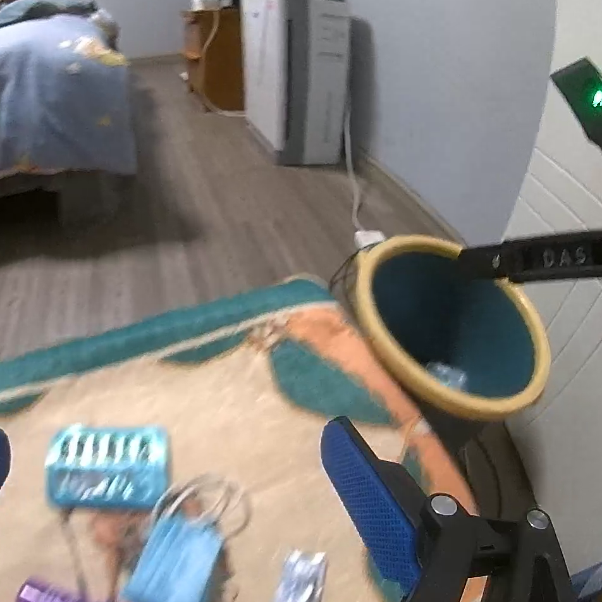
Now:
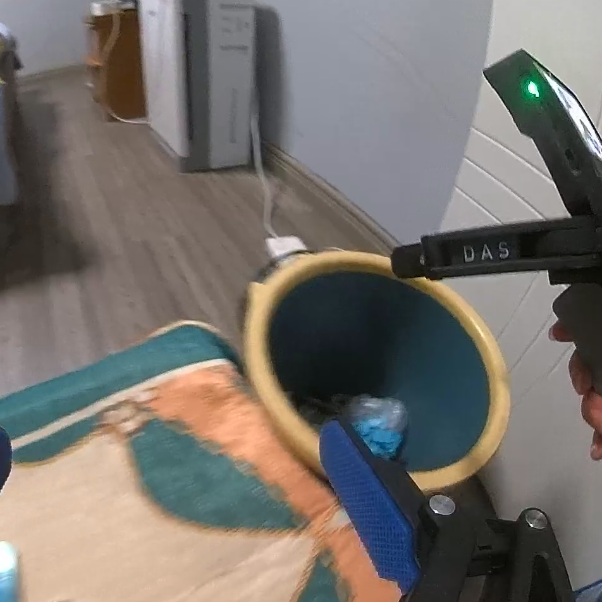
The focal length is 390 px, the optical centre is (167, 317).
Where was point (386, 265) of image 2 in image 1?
[459, 251]
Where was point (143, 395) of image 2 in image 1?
[280, 319]
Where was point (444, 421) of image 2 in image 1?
[498, 387]
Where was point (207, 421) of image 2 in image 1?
[328, 344]
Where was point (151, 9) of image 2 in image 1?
[254, 11]
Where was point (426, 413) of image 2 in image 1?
[484, 383]
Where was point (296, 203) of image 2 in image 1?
[381, 203]
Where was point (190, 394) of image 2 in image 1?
[315, 323]
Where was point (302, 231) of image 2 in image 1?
[385, 228]
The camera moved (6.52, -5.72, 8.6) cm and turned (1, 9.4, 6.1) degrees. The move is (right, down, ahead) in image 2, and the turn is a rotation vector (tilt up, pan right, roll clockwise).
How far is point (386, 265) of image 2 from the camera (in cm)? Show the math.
Match in image 1: (459, 251)
Lens distortion: too large to triangulate
Depth by eye ≈ 36.3 cm
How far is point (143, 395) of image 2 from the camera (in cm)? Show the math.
Match in image 1: (280, 319)
Lens distortion: small
Corrected for the turn = (280, 319) rotated by (-1, -9.4, -6.1) degrees = (213, 317)
Shift in y = 317 - 395 = -78 px
Pixels from centre = 317 - 317 = 0 px
Depth = (focal length × move down - pixels from centre × move ahead) / shift = (390 × (-5.72) - 0 × 8.6) / (-78) = (-2230.8 - 0) / (-78) = -2230.8 / (-78) = 28.6 cm
